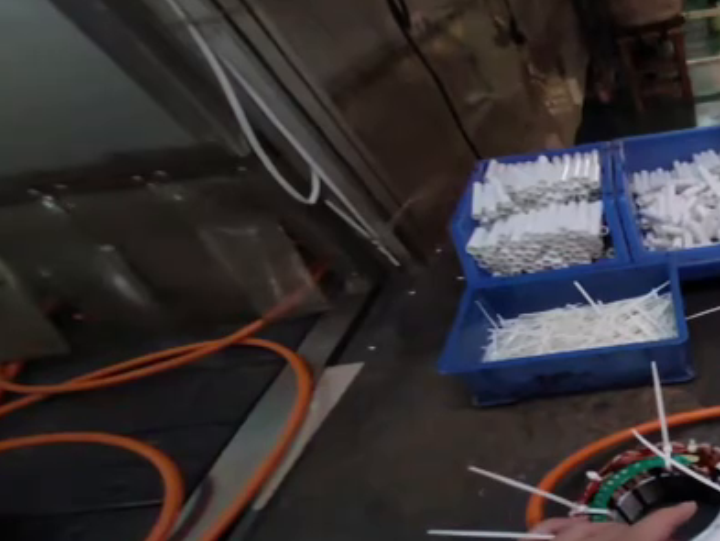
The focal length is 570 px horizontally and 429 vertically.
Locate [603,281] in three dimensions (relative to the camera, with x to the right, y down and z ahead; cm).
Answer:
(19.1, 0.0, 51.9)

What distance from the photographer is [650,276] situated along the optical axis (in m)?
0.499

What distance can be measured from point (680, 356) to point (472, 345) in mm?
183

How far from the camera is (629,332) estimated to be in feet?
1.515

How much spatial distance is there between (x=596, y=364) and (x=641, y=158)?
1.263 ft

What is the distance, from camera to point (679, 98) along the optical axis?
2.791m

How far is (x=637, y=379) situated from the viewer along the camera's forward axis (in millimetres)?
414

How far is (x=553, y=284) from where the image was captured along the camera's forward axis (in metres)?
0.544

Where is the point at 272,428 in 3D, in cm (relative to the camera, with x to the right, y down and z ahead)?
(-8.0, 18.1, 60.0)

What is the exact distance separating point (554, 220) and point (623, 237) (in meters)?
0.065

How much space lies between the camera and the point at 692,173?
594 mm

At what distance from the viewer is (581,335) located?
1.535 feet

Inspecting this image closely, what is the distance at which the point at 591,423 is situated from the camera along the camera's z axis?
16.76 inches

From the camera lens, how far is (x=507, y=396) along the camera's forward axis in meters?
0.464

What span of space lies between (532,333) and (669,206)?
0.228 m

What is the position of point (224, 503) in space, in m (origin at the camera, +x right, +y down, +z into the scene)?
(-0.108, 0.241, 0.540)
